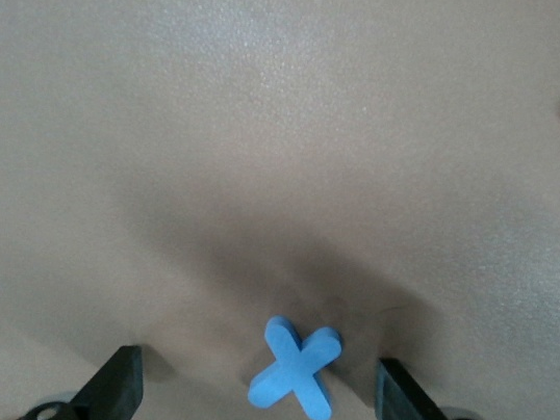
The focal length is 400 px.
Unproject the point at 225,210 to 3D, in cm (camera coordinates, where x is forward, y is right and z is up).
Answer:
(13.6, -1.8, 0.0)

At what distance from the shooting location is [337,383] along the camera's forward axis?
141 millimetres

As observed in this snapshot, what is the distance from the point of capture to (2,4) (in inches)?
5.30

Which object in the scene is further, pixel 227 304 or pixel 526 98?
pixel 227 304

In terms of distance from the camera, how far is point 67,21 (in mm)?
133

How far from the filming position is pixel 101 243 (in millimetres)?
143

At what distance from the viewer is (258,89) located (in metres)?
0.129

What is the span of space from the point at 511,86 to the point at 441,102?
0.021 m

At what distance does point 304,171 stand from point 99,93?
2.88 inches

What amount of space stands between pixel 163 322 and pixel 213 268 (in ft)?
0.093

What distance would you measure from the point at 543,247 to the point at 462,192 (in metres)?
0.031

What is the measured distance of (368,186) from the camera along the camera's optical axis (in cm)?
12.9

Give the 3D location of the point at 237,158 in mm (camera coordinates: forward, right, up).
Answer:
(133, -14, 17)

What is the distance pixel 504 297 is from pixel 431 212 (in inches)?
1.47

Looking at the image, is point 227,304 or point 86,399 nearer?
point 86,399

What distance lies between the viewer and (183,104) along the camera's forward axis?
133 mm

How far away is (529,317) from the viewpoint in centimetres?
12.9

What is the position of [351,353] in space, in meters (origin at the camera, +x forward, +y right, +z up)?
(0.139, 0.025, -0.050)

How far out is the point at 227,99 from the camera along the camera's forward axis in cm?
13.1
